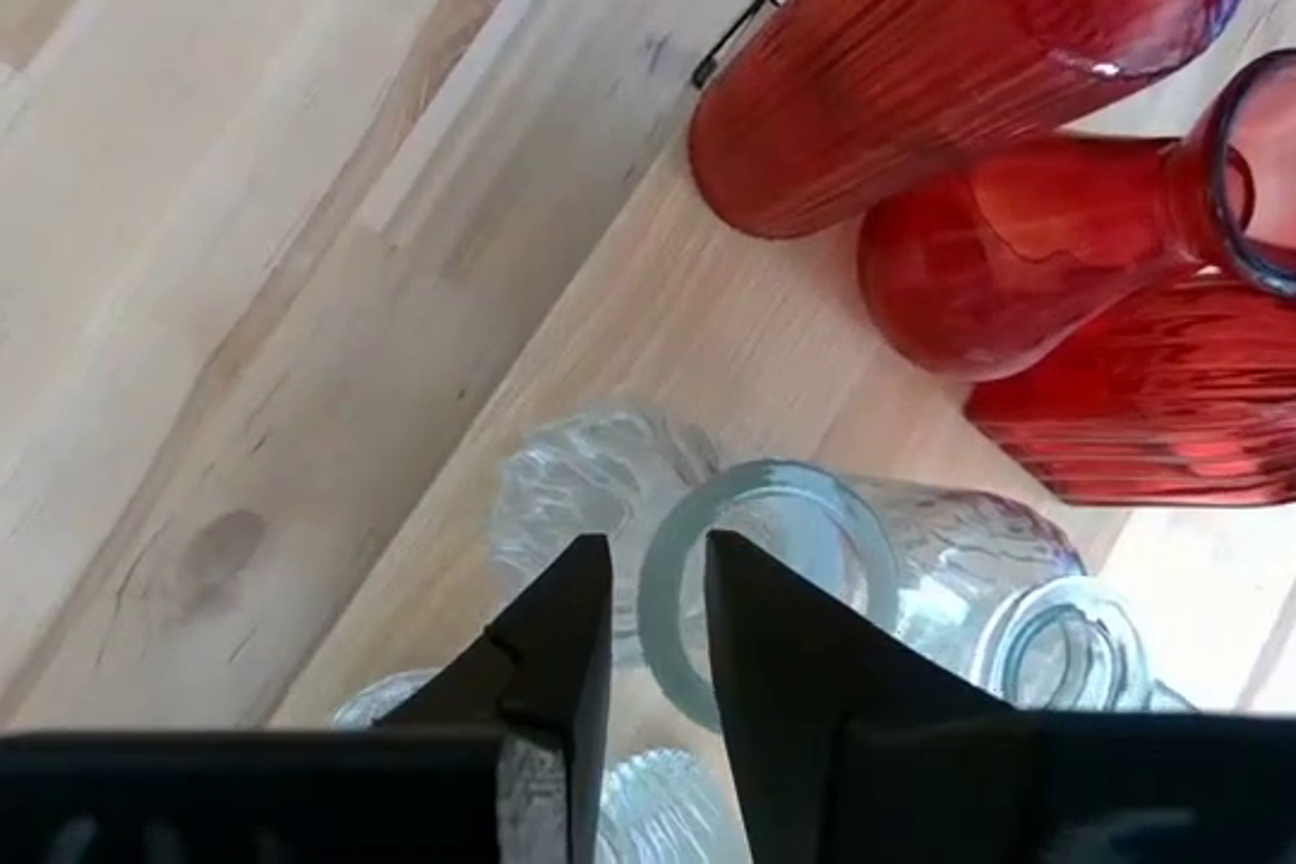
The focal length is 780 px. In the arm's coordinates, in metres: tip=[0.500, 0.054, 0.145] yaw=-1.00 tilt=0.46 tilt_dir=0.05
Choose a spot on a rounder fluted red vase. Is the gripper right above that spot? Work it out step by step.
Rounder fluted red vase: pixel (1177, 409)
Spot straight below the gripper: (660, 564)
Error right in the picture: about 0.148 m
Error up in the picture: about 0.027 m
Picture right, in the arm's axes = (cos(yaw), sin(yaw)) = (cos(-1.00), sin(-1.00)) = (0.540, -0.841)
Picture up, in the arm's axes = (-sin(yaw), cos(yaw)) = (0.841, 0.540)
Move = error right * picture right + error up * picture up = 0.148 * (0.540, -0.841) + 0.027 * (0.841, 0.540) = (0.103, -0.110) m
Goal = tip + move = (0.500, 0.054) + (0.103, -0.110) = (0.603, -0.056) m
Distance to move = sqrt(0.103^2 + (-0.110)^2) = 0.151 m
Lined up (within 0.02 m)? 0.151 >= 0.02, so no
